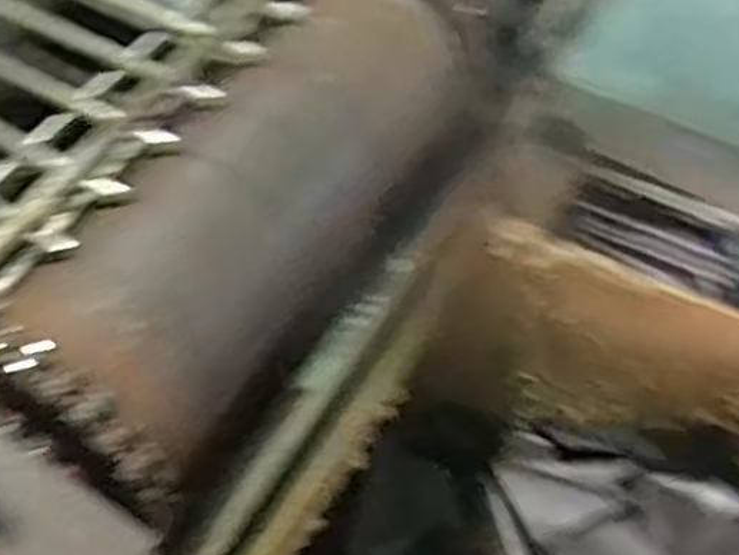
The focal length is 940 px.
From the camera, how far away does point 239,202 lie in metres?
0.490

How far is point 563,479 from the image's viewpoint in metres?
0.818

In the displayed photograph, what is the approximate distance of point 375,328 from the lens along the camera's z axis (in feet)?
1.962

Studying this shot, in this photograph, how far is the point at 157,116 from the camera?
1.614ft

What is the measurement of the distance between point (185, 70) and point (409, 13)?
0.159 m

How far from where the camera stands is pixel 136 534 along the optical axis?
13.20 inches

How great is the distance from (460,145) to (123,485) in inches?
14.02

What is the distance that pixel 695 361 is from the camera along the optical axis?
30.06 inches

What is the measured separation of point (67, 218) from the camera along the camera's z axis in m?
0.432

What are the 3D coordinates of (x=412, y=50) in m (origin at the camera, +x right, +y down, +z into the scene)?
(0.020, -0.137, 0.601)

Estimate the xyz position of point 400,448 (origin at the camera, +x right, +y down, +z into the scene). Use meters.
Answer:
(0.020, 0.146, 0.837)

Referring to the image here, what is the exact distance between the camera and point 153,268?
0.437m

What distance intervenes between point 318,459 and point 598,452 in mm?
334

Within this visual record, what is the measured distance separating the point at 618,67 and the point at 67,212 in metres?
0.415

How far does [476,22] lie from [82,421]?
382 millimetres

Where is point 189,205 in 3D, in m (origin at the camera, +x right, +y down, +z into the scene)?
(-0.091, -0.037, 0.467)

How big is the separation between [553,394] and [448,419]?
0.087 m

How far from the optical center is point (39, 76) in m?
0.506
